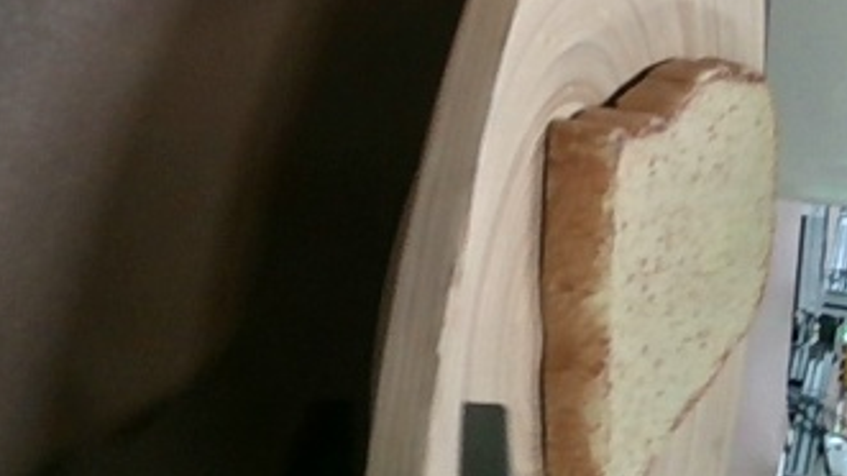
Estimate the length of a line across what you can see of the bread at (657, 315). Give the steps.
Actual span ≈ 11.6 cm
Endpoints: (657, 65), (657, 459)
Span in the image = 459 - 65 = 394 px
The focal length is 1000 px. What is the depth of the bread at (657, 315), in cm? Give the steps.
Depth = focal length * actual span / span in the image = 1000 * 11.6 / 394 = 29.4 cm
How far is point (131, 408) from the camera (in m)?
0.132
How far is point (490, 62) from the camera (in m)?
0.139
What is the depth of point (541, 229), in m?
0.249
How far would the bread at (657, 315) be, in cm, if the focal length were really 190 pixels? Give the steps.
Depth = focal length * actual span / span in the image = 190 * 11.6 / 394 = 5.6 cm
